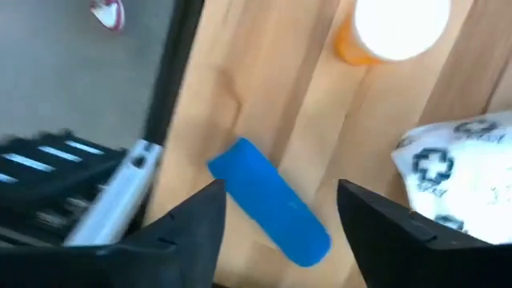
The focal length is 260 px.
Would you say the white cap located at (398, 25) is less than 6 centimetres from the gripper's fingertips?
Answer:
No
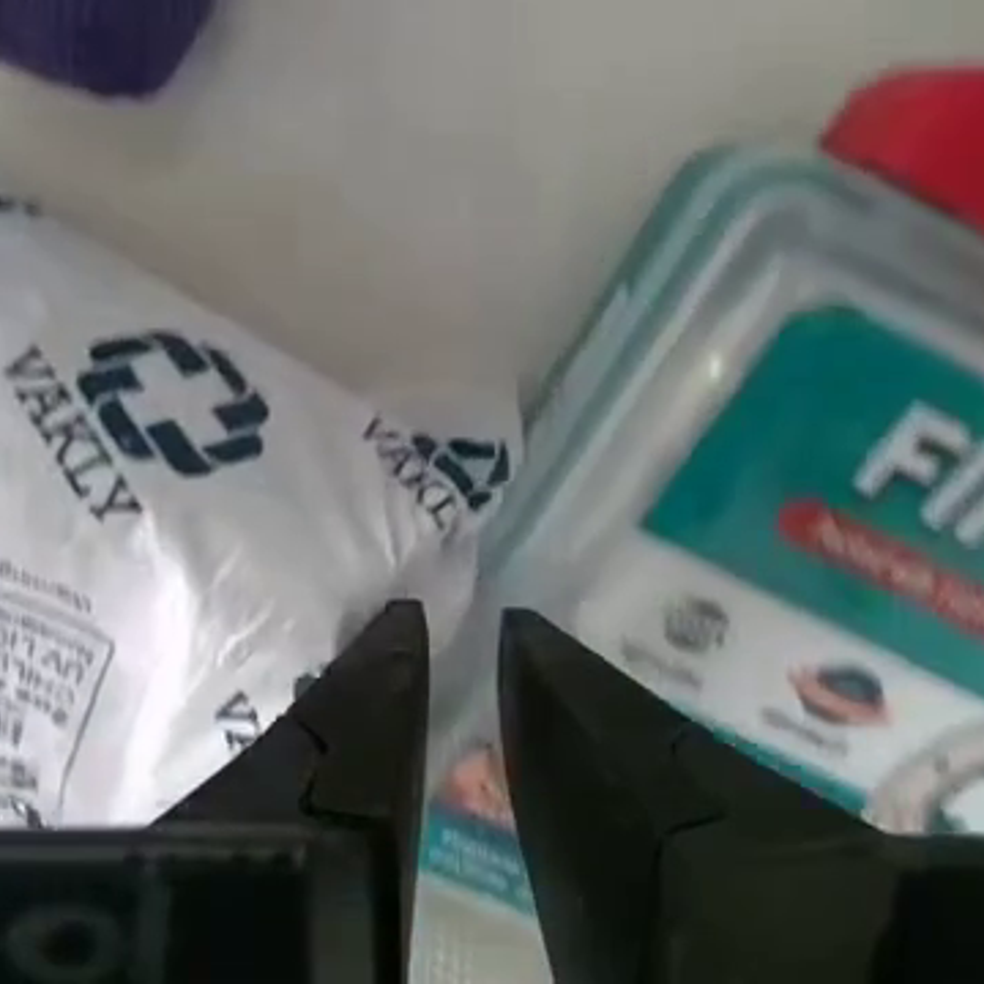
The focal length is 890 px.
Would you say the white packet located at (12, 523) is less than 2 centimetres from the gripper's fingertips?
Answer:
No
